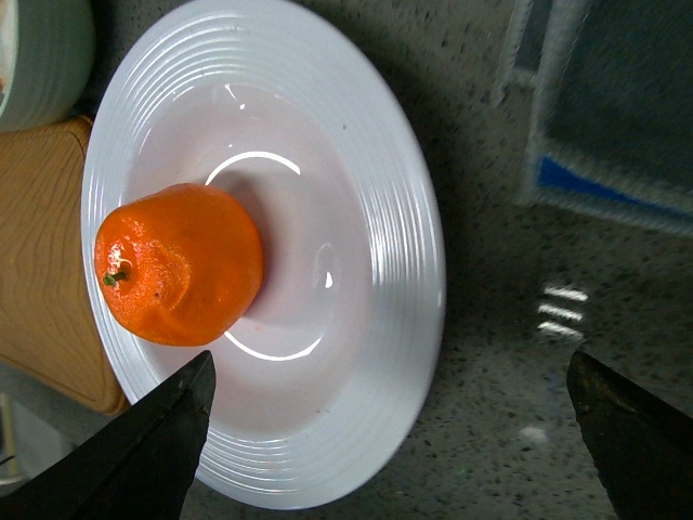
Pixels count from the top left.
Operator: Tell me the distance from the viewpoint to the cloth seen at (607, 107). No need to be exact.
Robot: 12 cm.
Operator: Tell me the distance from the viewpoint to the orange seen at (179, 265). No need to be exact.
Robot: 17 cm.
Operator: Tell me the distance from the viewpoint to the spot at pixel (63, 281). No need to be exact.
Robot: 32 cm.
